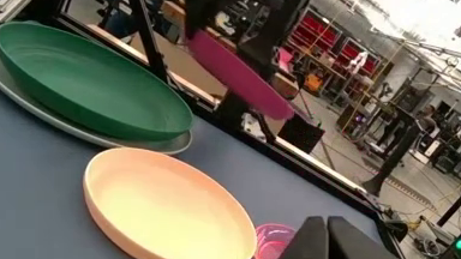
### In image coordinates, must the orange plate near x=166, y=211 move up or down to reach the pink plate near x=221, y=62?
up

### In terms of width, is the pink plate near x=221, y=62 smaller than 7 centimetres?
yes

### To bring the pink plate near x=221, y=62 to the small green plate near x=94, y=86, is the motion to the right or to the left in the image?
left

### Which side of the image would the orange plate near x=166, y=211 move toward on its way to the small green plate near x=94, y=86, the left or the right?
left

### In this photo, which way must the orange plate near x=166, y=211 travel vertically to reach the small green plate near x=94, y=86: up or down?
up

